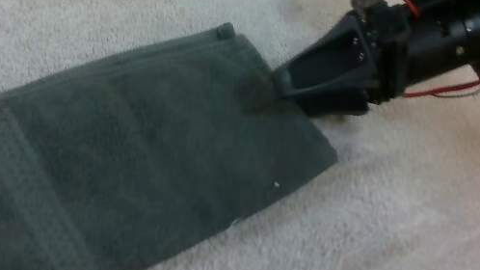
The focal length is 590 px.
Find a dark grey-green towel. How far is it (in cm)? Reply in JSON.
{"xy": [49, 188], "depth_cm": 33.9}
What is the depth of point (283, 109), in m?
0.452
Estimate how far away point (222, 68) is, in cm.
44.0
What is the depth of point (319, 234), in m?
0.422
